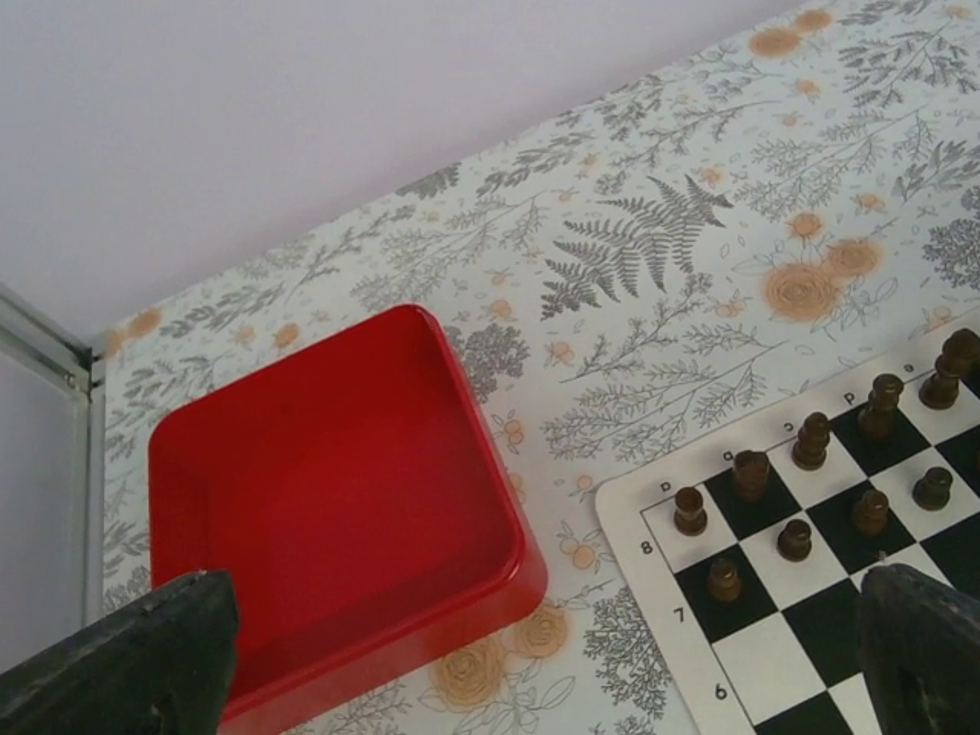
- Is the gripper going to be short of the red tray at [331, 489] even after moving 110 millimetres in the direction it points? (yes/no)
- yes
- How far must I translate sideways so my jaws align with the red tray at [331, 489]? A rough figure will do.
- 127 millimetres left
